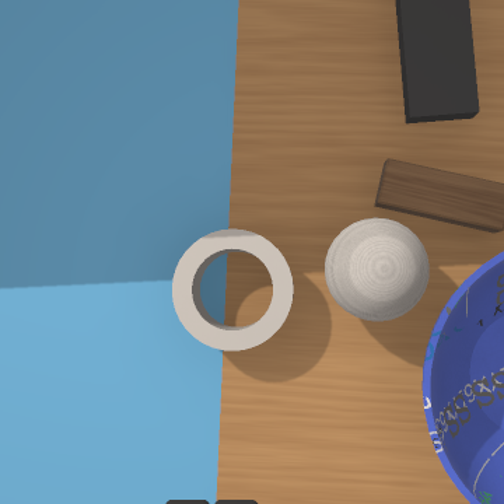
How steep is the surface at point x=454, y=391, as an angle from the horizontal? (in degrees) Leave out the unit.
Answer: 49
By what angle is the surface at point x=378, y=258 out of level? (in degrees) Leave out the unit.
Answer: 11
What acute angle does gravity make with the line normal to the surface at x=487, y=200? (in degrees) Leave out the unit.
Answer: 0
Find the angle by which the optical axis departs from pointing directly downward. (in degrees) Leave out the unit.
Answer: 6
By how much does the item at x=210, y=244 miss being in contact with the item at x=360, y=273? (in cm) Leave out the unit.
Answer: 1.3
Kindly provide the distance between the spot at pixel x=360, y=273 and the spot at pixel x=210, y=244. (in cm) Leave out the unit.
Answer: 6.1
